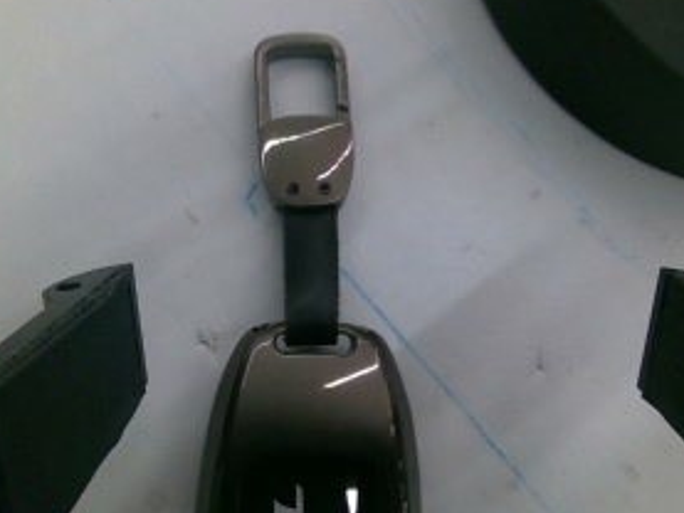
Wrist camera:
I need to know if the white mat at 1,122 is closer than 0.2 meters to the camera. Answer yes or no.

yes

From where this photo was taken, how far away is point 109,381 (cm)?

8.1 centimeters

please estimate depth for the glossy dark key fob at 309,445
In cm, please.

9.8 centimeters

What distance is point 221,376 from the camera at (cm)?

11.6 centimeters

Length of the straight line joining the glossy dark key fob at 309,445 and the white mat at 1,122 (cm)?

10.0 centimeters

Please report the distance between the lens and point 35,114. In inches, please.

4.8 inches

